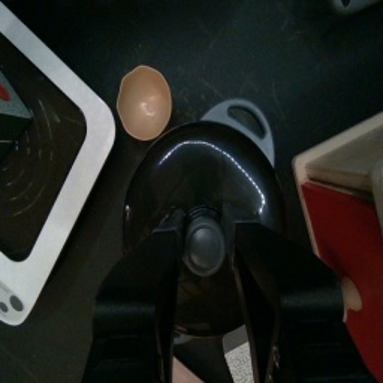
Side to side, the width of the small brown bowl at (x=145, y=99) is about 0.04 meters.
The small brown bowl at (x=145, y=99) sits 0.20 meters from the camera.
